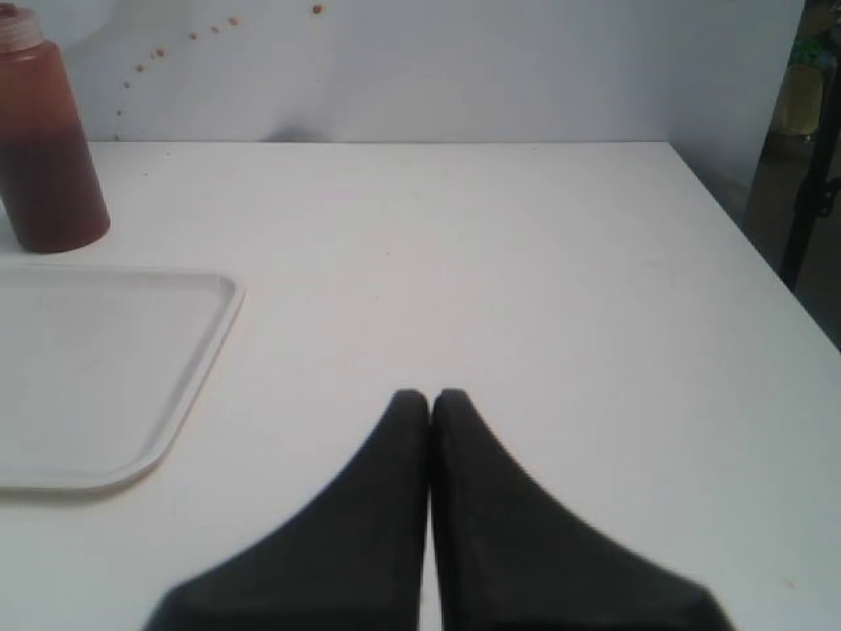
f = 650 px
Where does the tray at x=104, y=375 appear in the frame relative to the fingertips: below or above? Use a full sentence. The tray at x=104, y=375 appears above the fingertips in the frame.
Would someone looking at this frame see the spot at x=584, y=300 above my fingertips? Yes.
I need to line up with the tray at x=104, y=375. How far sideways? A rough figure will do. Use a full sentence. The lateral shift required before the jaws line up with the tray at x=104, y=375 is 19 centimetres left.
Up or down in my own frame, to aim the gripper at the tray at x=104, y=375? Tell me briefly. It's down.
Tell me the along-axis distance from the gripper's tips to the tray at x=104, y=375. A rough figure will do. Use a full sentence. Along the tool axis, the tray at x=104, y=375 sits beyond the tool tip by 25 centimetres.
